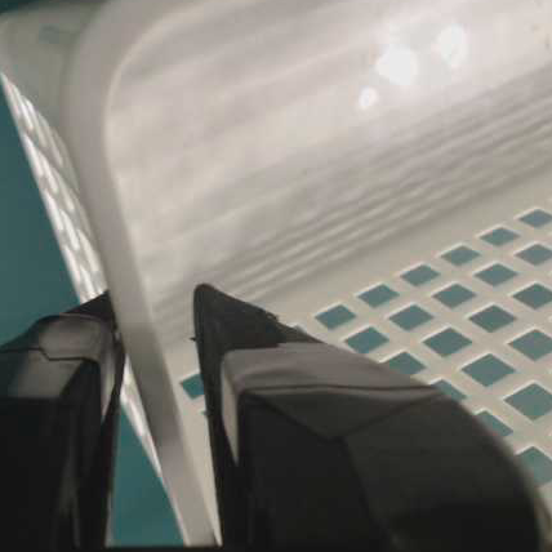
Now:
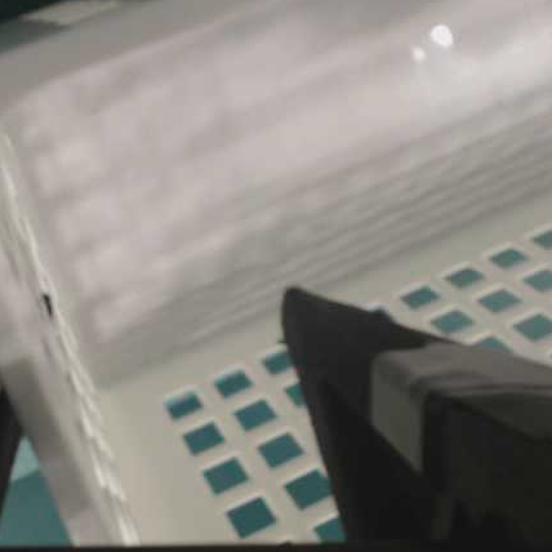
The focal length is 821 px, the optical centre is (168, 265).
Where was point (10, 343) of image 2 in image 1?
moved
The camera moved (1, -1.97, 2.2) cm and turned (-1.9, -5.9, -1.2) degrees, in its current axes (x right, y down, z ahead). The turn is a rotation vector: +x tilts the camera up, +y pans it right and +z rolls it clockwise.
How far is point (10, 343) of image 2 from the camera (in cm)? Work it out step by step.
In image 1: it moved, so can't triangulate
Depth ≈ 10.1 cm
